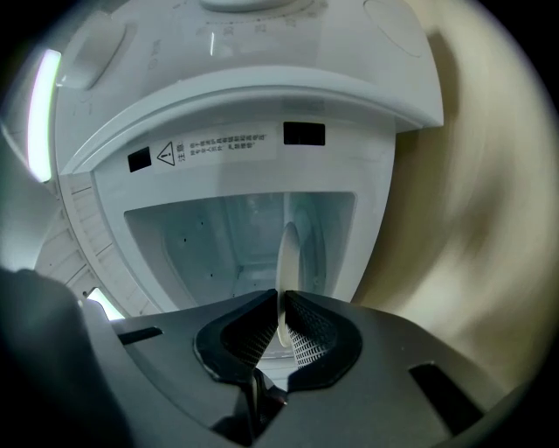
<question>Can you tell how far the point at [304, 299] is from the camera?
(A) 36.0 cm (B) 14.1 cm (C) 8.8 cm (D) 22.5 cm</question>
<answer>C</answer>
